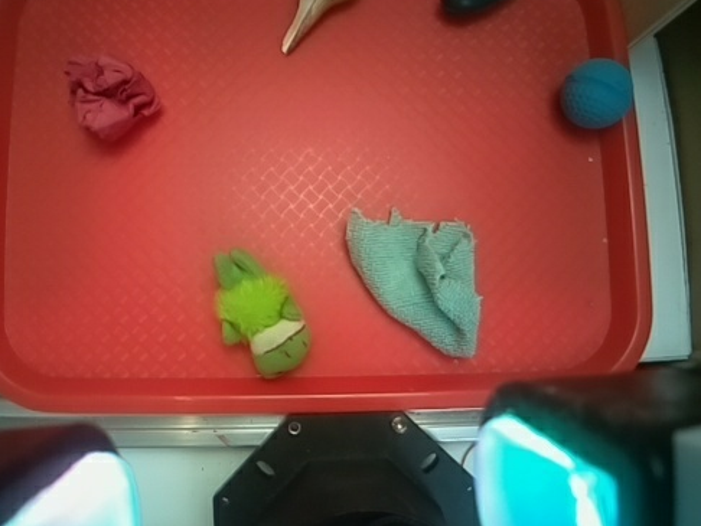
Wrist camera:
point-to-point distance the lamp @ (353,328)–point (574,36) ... lamp not visible
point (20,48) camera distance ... 28 centimetres
